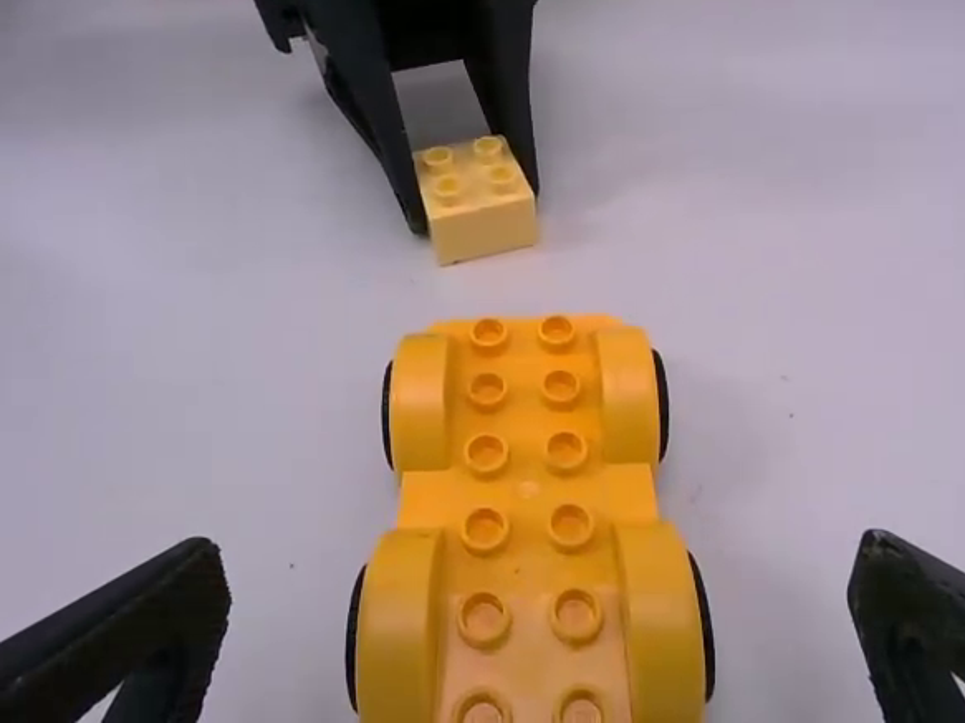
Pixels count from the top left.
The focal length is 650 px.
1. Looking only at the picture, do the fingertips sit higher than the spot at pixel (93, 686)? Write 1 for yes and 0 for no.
1
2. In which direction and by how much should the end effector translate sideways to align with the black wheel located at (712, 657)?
0.030 meters right
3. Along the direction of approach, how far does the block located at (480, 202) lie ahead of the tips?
about 0.119 meters
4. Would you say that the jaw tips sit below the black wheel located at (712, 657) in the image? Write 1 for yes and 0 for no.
0
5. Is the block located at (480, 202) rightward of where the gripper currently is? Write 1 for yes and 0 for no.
0
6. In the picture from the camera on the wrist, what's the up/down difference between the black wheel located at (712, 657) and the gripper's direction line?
0.025 meters down
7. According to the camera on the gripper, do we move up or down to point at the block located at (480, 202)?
up
